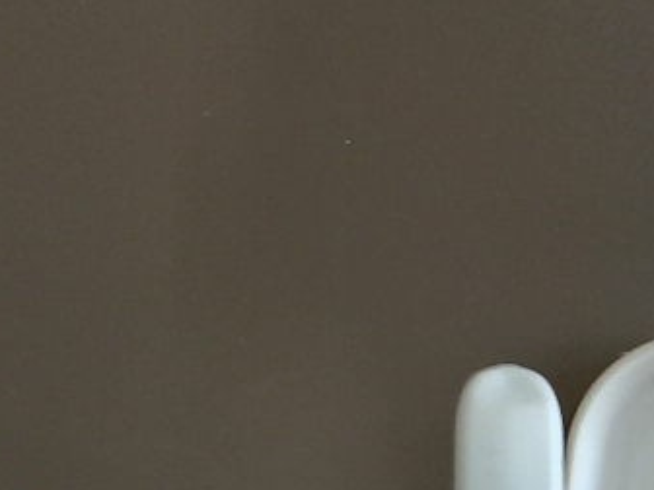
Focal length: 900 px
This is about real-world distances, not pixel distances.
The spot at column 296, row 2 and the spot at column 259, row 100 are 0.030 m apart.
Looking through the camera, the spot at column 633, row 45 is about 0.239 m away.
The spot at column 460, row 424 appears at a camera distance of 0.160 m.
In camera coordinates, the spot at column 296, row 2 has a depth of 0.265 m.
